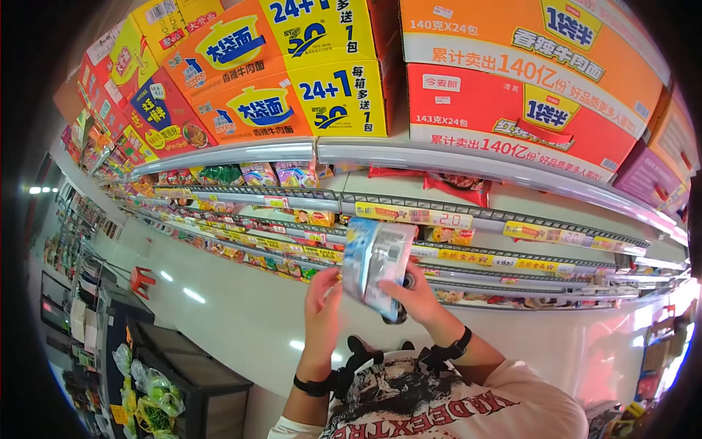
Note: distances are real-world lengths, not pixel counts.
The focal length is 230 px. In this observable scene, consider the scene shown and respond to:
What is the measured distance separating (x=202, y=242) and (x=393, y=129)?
2201mm

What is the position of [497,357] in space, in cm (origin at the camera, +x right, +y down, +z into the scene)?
(26.7, 26.2, 33.9)

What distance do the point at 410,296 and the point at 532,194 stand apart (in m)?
0.382

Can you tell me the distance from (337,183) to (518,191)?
0.471 m

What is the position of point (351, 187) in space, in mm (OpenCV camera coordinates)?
(-35, -104, 581)

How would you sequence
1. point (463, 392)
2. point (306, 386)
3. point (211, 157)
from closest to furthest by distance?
point (463, 392), point (306, 386), point (211, 157)

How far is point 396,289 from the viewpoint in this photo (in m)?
0.360

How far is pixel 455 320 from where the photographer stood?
1.220 ft

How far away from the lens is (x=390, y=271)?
357 mm

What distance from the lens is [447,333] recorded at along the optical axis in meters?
0.363

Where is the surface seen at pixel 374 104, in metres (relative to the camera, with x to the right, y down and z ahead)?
(0.015, -0.189, 0.309)

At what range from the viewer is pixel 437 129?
0.315m

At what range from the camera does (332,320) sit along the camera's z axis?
1.116 feet

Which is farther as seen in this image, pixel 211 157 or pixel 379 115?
pixel 211 157

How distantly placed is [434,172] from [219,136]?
1.781 ft

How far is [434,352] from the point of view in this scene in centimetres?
40.7

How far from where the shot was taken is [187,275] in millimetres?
1972

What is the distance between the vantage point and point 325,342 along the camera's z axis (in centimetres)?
33.3

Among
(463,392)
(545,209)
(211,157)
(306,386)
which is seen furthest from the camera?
(211,157)

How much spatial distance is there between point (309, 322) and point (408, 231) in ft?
0.721

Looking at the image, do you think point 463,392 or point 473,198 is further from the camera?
point 473,198

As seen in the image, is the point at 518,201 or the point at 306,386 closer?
the point at 306,386

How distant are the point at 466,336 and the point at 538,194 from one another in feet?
1.198
